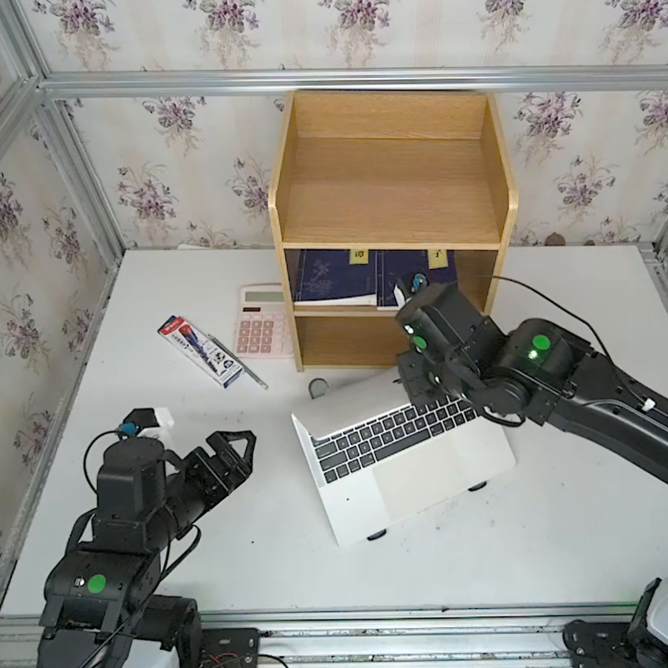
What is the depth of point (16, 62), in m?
0.909
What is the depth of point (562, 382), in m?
0.479
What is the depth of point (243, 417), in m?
0.976
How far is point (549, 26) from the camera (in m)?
0.937
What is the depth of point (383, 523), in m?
0.844
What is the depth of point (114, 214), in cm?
119.4
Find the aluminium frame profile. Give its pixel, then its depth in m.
(39, 87), 0.941 m
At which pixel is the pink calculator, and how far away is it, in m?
(263, 330), 1.067 m
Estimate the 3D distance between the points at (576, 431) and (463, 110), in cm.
58.5
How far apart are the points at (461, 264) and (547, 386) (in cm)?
47.9
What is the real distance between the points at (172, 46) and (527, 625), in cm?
103.0
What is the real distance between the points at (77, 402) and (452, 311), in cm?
77.3
